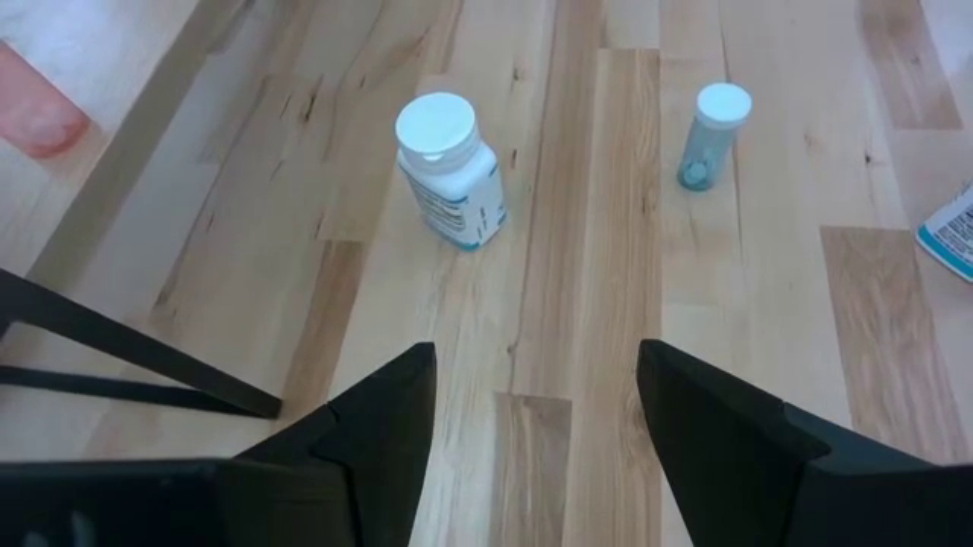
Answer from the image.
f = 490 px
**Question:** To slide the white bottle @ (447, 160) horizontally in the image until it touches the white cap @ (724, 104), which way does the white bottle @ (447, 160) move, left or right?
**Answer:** Right

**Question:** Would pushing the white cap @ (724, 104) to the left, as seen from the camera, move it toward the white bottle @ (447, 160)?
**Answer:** Yes

